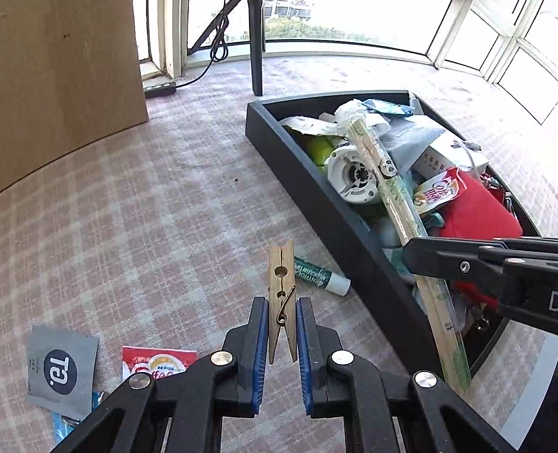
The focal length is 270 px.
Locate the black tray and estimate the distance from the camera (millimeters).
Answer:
(288, 174), 266 millimeters

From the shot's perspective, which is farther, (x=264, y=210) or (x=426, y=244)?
(x=264, y=210)

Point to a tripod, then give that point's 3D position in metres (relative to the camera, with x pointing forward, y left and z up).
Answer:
(255, 46), at (0.334, 0.037, 0.266)

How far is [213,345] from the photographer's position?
18.5cm

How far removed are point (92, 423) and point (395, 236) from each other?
23.0 centimetres

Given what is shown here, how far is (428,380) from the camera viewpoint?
6.0 centimetres

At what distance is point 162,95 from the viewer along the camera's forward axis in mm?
351

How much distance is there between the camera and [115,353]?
165 mm

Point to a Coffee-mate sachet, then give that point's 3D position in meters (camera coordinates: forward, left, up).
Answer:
(156, 365), at (0.167, 0.093, -0.103)

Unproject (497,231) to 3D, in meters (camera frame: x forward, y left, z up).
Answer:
(0.187, -0.199, -0.003)

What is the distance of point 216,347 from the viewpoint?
0.604 feet

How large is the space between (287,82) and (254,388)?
0.471m

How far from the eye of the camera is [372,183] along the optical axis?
0.724 feet

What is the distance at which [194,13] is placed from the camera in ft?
1.182

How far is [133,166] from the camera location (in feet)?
0.877

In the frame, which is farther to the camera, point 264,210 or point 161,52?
point 161,52

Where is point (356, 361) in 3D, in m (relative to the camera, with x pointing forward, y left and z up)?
(0.073, -0.024, -0.041)

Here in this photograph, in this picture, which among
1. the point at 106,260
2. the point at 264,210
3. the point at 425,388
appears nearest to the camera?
the point at 425,388

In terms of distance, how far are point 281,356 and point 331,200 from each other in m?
0.133

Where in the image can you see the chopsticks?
(393,200)

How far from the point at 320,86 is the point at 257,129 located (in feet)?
0.769

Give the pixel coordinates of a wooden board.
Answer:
(37, 60)

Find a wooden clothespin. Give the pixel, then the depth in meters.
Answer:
(281,284), 0.124 meters
